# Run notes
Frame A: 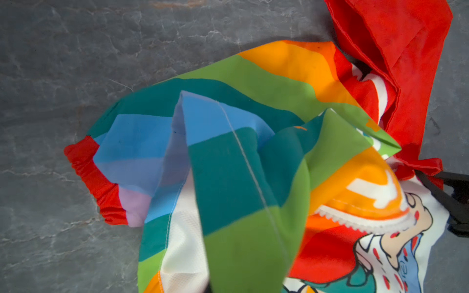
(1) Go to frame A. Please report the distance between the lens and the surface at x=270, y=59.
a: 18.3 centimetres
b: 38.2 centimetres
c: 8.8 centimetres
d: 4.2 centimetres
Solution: a
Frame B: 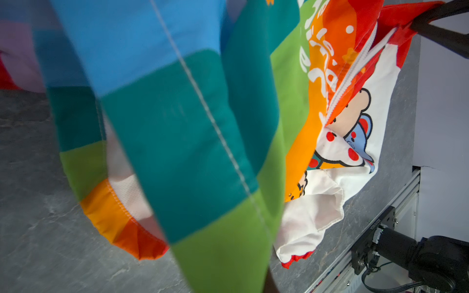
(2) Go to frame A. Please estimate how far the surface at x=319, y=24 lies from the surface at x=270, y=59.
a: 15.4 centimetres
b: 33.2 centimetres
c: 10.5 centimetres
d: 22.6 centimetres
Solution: c
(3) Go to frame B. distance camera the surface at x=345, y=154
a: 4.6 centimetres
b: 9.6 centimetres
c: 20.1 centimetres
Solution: c
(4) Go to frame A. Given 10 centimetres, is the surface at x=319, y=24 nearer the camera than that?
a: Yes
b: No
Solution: b
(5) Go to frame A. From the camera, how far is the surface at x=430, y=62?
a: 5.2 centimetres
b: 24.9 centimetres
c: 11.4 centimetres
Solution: b
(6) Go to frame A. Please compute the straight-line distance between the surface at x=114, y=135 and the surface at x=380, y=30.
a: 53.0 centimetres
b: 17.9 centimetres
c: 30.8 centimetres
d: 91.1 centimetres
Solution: c
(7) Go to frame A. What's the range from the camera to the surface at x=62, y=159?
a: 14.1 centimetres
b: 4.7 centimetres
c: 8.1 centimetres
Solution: a
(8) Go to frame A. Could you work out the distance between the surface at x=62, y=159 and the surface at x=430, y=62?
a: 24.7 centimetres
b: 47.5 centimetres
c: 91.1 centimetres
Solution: b
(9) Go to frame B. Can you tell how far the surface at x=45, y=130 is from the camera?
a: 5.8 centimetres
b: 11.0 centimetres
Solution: b
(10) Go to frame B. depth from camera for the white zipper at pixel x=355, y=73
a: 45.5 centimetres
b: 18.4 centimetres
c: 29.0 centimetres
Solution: b
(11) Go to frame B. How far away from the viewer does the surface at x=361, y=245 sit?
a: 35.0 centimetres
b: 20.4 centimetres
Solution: a
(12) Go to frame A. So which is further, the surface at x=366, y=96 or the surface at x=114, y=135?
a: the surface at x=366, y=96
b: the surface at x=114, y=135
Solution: a
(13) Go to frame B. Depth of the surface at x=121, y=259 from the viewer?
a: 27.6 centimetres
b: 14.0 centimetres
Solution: b
